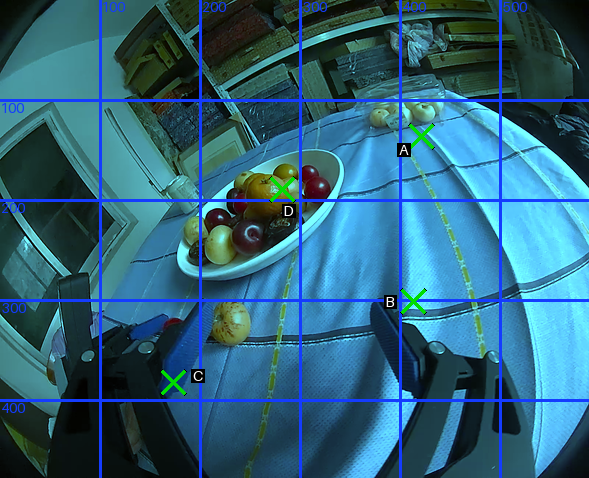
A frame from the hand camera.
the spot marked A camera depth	28.0 cm
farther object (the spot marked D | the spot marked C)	The spot marked D
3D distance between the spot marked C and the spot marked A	39.2 cm
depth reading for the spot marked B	13.8 cm
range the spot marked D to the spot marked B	16.1 cm
